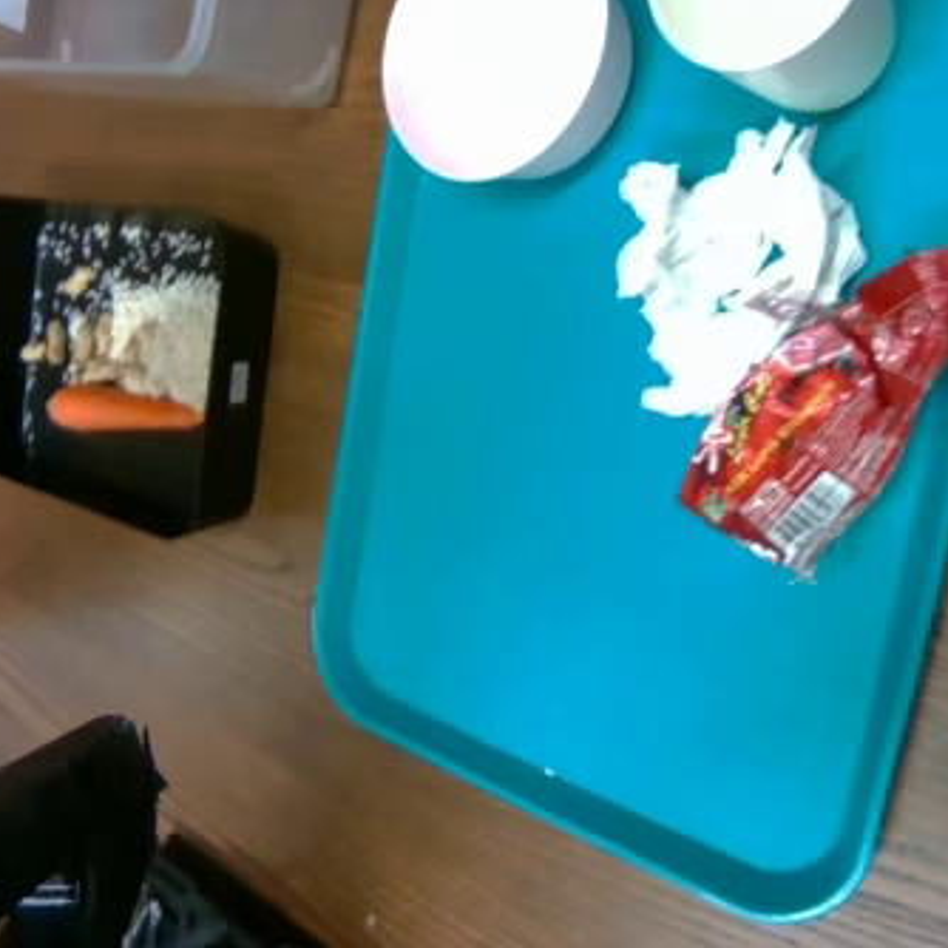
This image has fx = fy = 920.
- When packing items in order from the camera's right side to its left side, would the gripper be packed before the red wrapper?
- No
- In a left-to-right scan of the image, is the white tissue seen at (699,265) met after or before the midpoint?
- After
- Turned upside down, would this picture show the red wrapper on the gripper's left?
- Yes
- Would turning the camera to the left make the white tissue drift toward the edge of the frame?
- Yes
